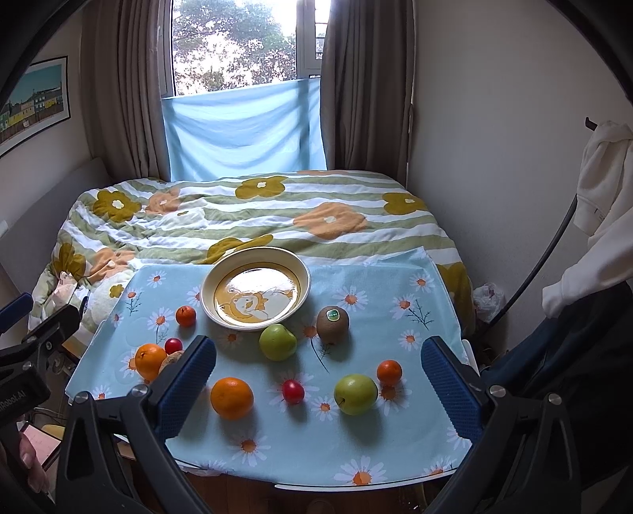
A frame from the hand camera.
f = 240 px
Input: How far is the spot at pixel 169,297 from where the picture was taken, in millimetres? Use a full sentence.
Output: The range from the camera to the spot at pixel 169,297 is 433 mm.
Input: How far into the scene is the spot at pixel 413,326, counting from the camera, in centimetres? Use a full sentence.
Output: Seen from the camera, the spot at pixel 413,326 lies at a depth of 38 cm.
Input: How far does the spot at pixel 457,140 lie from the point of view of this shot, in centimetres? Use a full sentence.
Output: The camera is separated from the spot at pixel 457,140 by 86 cm.
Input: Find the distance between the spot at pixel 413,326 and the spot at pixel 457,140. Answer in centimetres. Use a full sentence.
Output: The real-world distance between the spot at pixel 413,326 and the spot at pixel 457,140 is approximately 96 cm.
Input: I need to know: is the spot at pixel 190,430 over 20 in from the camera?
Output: no
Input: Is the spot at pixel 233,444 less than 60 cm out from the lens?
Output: yes
